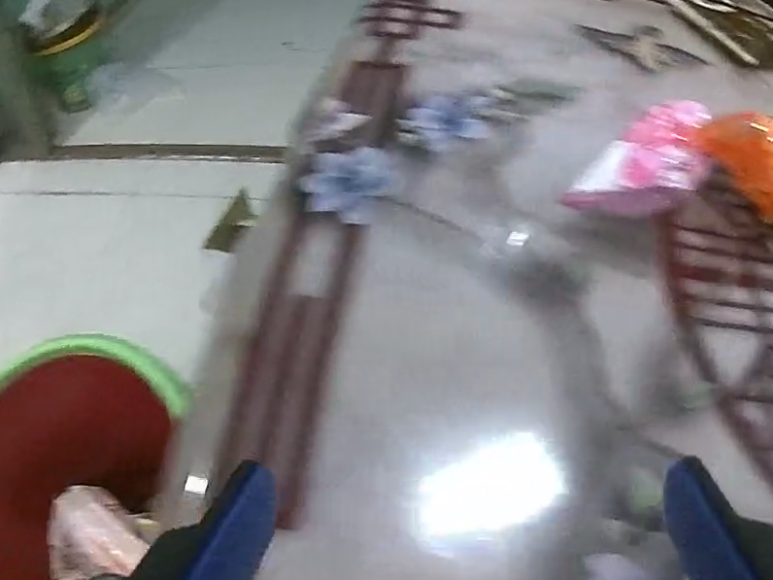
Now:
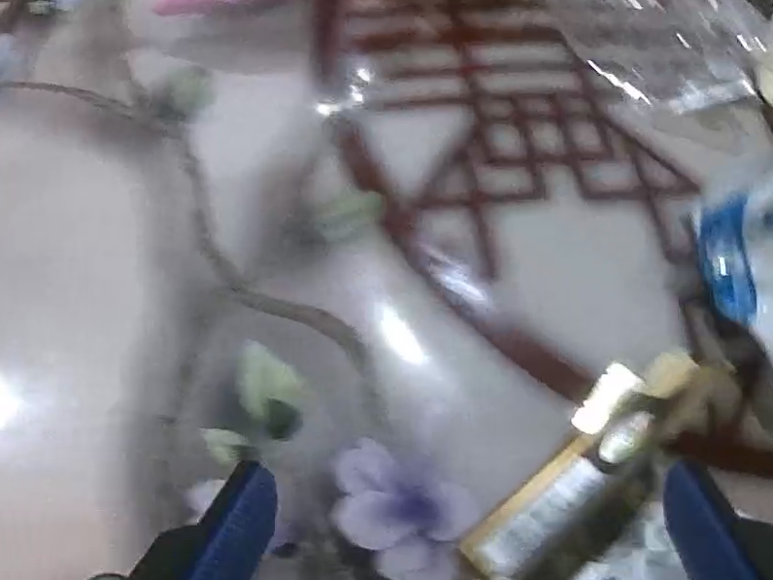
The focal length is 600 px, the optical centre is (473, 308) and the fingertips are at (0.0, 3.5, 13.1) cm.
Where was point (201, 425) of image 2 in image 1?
[601, 515]
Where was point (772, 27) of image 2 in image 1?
out of view
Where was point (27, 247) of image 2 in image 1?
[438, 351]
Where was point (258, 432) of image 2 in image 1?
[640, 526]
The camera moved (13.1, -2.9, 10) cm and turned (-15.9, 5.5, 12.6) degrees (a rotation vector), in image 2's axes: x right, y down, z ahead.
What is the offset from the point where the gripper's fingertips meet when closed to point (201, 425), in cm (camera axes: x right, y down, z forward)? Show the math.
Match in image 1: (601, 515)
Lens distortion: too large to triangulate
Depth ≈ 17.6 cm
Right of the camera ≈ -8.7 cm
Down from the camera ≈ 3.7 cm
Offset = (right, down, depth) − fingertips = (-8.7, 3.7, 17.6) − (0.0, 3.5, 13.1) = (-8.7, 0.2, 4.5) cm
Between the fingers? no
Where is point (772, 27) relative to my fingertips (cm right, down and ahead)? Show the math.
Match in image 1: out of view, so can't triangulate
Depth ≈ 22.1 cm
Right of the camera ≈ 13.3 cm
Down from the camera ≈ -12.5 cm
Offset = (right, down, depth) − fingertips = (13.3, -12.5, 22.1) − (0.0, 3.5, 13.1) = (13.3, -16.0, 9.0) cm
Between the fingers? no
